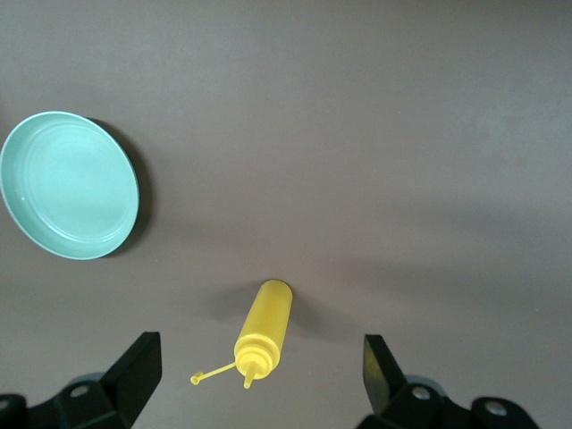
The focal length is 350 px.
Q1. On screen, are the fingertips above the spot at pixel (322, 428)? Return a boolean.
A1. True.

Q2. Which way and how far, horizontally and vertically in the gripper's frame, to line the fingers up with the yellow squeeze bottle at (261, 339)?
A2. Shift 0.6 in to the left and 3.3 in down.

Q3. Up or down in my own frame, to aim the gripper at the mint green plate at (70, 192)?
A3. For pointing at the mint green plate at (70, 192), the required vertical shift in the tool frame is up.

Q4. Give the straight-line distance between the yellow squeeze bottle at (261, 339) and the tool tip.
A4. That's about 7.7 in.

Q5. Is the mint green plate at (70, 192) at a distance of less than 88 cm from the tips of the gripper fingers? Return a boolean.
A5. True

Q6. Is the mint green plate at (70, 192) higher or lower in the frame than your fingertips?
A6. In the frame, the mint green plate at (70, 192) appears higher than the fingertips.

